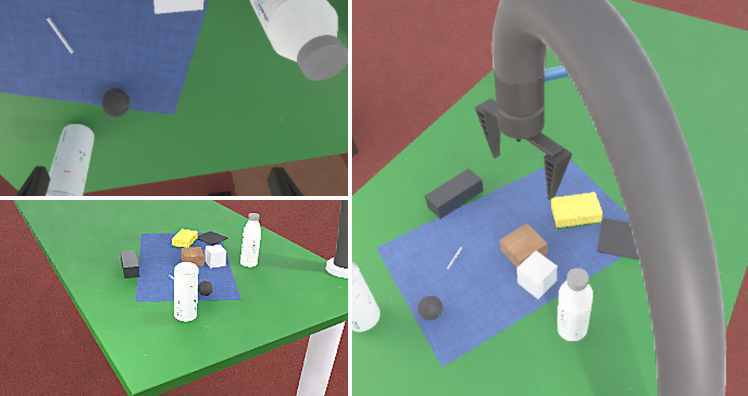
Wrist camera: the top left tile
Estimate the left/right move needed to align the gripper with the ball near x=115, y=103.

That's 4.7 cm to the left.

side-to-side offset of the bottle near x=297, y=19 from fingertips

It's 10.7 cm to the right.

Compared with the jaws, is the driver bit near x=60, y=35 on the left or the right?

It's left for the driver bit near x=60, y=35.

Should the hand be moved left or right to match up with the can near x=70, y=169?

Going by the photo, left.

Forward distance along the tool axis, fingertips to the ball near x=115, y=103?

22.0 cm in the pointing direction.

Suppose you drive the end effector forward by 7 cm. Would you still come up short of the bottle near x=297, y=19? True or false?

True

